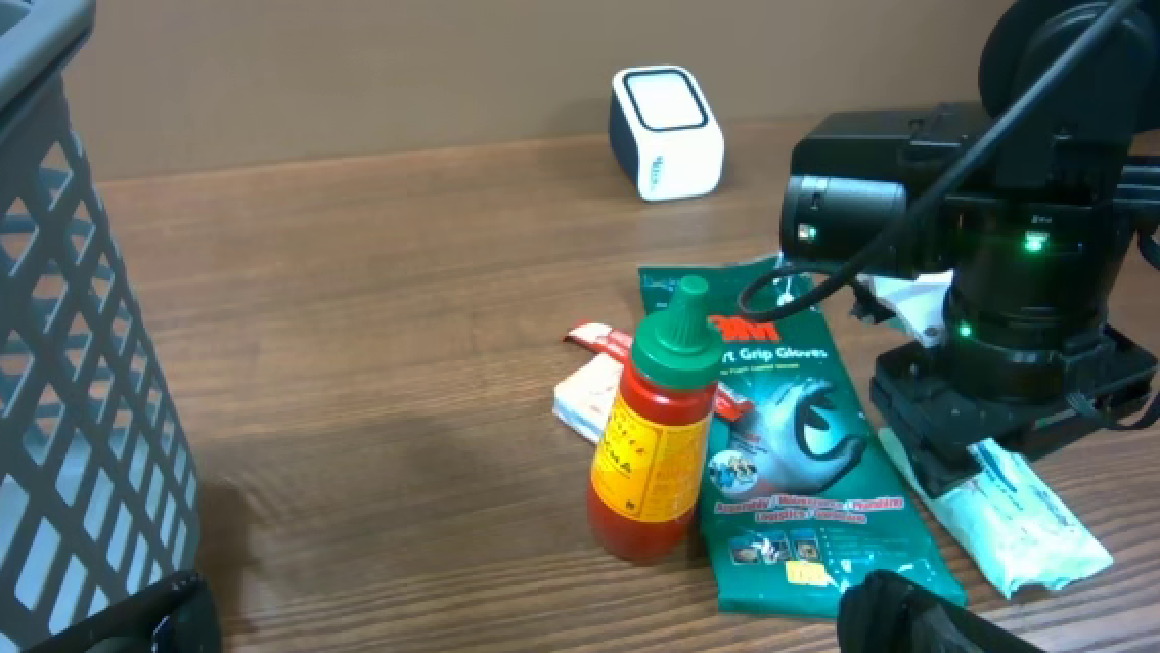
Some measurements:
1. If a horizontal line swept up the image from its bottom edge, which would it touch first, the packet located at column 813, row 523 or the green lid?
The packet.
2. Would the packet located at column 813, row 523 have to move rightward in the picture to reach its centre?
No.
